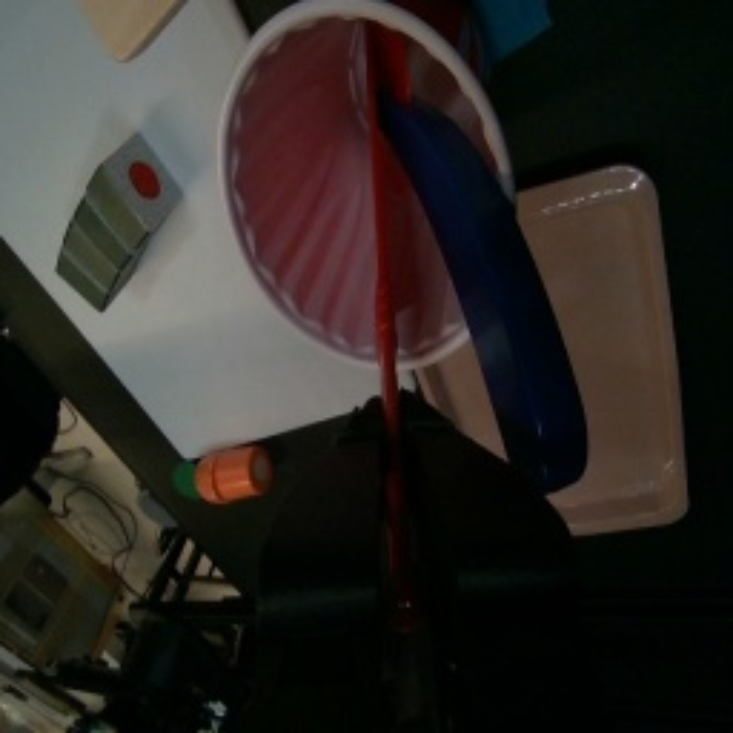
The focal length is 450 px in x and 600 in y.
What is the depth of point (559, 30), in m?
0.198
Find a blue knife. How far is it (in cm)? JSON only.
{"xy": [485, 290], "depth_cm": 12.1}
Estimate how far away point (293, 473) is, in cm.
42.7
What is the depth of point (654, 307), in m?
0.250
